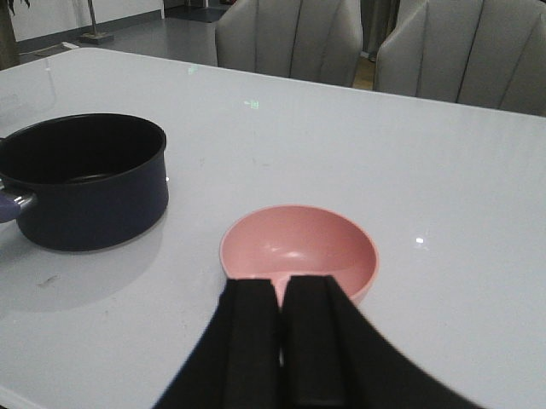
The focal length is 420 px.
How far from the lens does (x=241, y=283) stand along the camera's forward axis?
0.360 feet

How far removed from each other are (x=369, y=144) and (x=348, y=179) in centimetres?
12.2

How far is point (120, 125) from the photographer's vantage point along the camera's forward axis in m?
0.517

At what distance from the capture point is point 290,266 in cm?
40.8

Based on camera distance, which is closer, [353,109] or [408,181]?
[408,181]

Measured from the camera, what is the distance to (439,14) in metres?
1.169

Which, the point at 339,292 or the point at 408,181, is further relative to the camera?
the point at 408,181

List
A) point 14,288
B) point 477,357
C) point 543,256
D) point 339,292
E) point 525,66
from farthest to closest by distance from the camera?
point 525,66
point 543,256
point 14,288
point 477,357
point 339,292

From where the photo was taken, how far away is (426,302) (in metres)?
0.387

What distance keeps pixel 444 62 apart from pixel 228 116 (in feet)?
2.499

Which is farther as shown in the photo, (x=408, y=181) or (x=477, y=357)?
(x=408, y=181)

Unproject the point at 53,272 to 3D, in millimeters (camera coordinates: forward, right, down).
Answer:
(406, -208, 74)

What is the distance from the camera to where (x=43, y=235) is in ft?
1.370

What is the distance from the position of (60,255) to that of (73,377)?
150 millimetres

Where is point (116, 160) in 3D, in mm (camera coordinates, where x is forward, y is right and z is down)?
(545, -199, -44)

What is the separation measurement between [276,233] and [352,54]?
3.137 feet

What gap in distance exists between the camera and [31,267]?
0.412m

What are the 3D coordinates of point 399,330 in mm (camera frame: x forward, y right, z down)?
(359, 110, 115)

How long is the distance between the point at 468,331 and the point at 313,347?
0.327 meters

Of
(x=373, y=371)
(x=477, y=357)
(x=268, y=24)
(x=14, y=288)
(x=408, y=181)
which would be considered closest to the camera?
(x=373, y=371)

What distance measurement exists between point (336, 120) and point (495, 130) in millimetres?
268

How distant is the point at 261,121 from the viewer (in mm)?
732

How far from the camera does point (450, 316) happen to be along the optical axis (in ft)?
1.227
